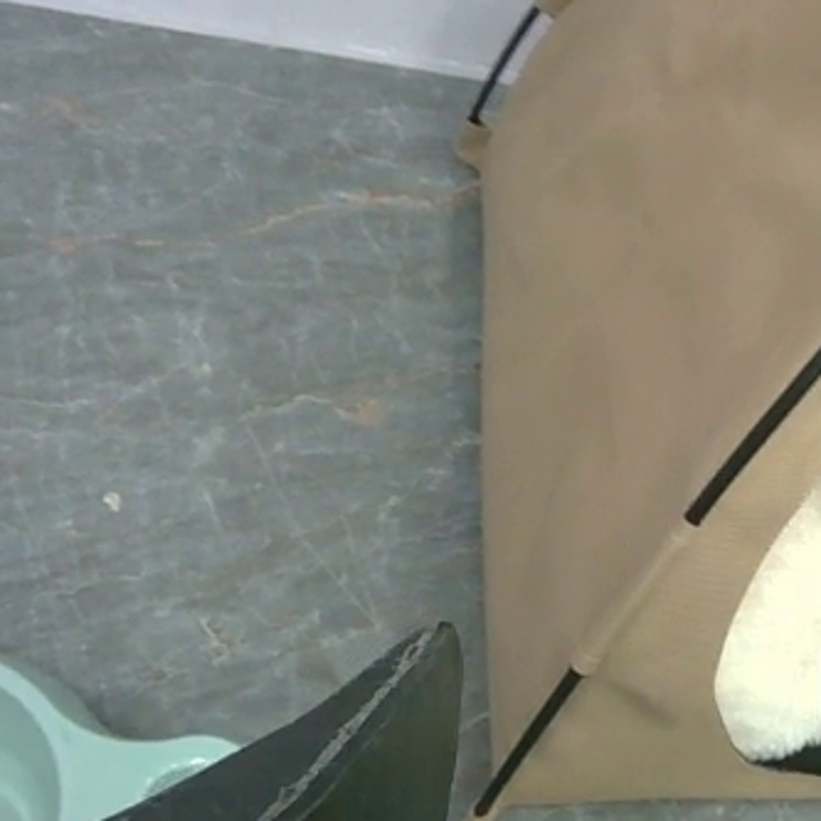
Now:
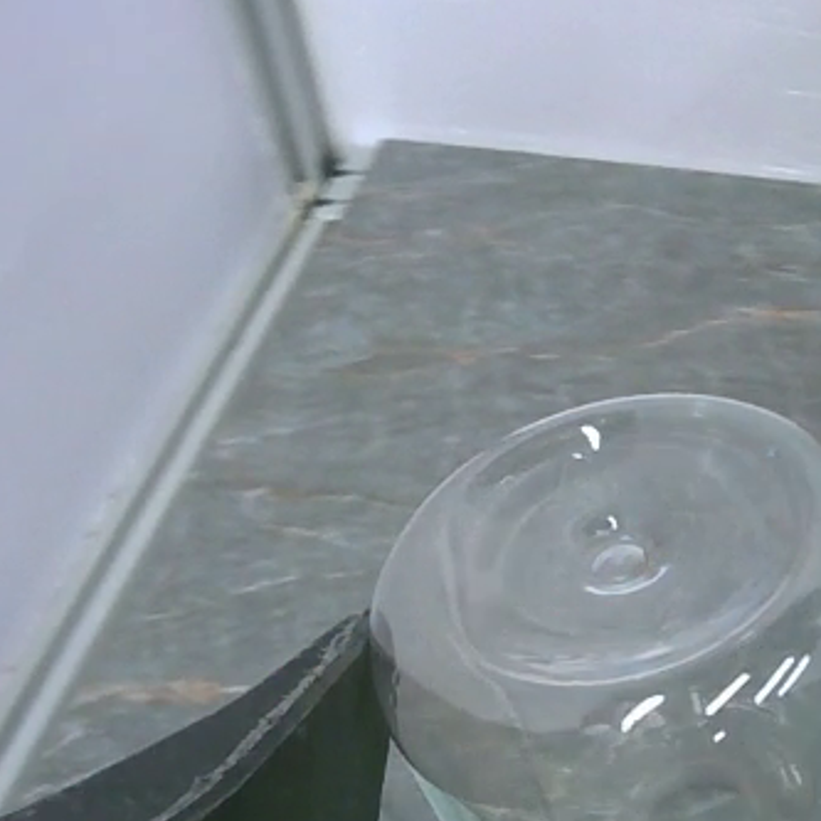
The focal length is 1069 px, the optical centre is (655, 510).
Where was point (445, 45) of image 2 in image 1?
out of view
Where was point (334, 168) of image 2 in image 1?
out of view
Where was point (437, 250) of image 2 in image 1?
[13, 125]
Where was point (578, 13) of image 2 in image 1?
out of view
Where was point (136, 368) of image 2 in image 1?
out of view
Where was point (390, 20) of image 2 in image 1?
out of view
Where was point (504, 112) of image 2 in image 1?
out of view
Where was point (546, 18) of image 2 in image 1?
out of view
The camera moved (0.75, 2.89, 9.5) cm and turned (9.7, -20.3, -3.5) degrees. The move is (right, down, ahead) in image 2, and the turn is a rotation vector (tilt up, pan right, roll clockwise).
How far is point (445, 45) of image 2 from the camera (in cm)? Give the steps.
Match in image 1: out of view, so can't triangulate
Estimated depth: about 61.6 cm
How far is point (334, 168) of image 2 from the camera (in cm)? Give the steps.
Match in image 1: out of view, so can't triangulate
Estimated depth: about 67.5 cm
